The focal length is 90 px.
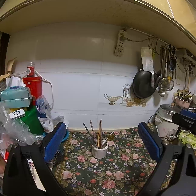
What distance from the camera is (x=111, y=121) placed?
716 mm

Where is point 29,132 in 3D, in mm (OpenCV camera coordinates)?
(-294, 148, 295)

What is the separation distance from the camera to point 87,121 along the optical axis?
693mm

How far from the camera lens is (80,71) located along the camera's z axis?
1.932 feet

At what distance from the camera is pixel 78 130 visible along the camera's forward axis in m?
0.69

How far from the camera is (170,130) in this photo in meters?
0.53

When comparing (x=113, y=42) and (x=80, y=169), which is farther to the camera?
(x=113, y=42)

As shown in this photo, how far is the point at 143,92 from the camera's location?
0.61 meters

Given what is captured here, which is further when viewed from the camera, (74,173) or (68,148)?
(68,148)

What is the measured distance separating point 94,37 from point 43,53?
0.38m

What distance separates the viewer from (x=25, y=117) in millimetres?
361

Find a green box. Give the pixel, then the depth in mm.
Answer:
[29,119], 387 mm

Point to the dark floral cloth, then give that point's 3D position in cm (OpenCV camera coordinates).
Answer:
(101,173), at (1.5, 39.0, 36.2)

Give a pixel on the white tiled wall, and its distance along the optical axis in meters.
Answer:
(79,90), 0.622 meters

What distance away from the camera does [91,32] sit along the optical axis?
0.52 m

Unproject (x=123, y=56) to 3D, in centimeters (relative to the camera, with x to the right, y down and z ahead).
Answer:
(17.4, -29.4, 58.8)

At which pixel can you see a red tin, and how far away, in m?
(33, 85), 0.492 m

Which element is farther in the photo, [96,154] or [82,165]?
[96,154]

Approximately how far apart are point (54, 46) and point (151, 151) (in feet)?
2.30

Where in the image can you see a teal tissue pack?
[15,96]

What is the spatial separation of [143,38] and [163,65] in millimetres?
266

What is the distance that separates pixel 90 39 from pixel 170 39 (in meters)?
0.60

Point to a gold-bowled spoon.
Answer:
[110,136]
